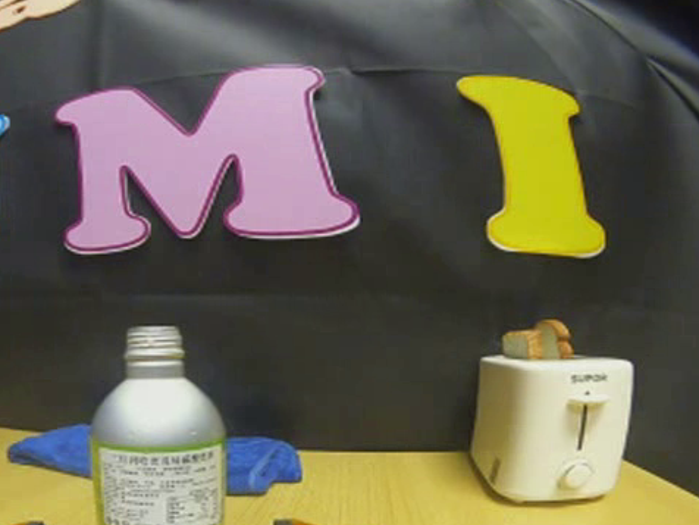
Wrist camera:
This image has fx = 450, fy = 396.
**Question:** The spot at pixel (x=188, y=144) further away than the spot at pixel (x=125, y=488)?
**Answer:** yes

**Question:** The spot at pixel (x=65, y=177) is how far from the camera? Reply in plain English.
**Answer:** From the look of it, the spot at pixel (x=65, y=177) is 514 mm from the camera.

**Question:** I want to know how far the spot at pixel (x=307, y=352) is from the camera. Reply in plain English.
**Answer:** The distance between the camera and the spot at pixel (x=307, y=352) comes out to 555 mm.

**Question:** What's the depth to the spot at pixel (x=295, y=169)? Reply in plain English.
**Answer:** Along the camera's viewing axis, the spot at pixel (x=295, y=169) is 553 mm out.

